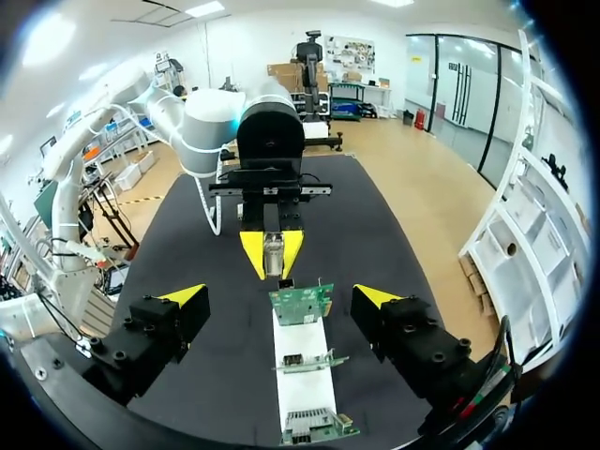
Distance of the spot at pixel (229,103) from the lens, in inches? 11 in.
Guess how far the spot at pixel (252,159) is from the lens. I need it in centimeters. 21 cm.
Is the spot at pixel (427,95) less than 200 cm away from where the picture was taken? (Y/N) N.
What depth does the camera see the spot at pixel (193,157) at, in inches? 13 in.
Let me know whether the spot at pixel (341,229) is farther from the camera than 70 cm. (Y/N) N.
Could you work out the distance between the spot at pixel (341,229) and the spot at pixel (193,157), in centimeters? 35 cm.
